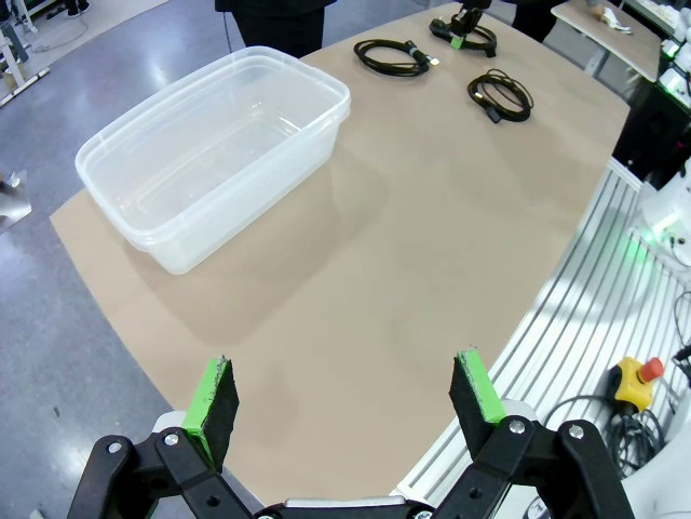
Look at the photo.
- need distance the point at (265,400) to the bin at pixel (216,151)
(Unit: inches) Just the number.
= 14
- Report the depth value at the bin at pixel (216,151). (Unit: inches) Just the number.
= 22
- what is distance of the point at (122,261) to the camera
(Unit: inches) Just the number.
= 18
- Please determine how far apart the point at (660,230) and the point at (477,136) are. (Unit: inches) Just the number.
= 22
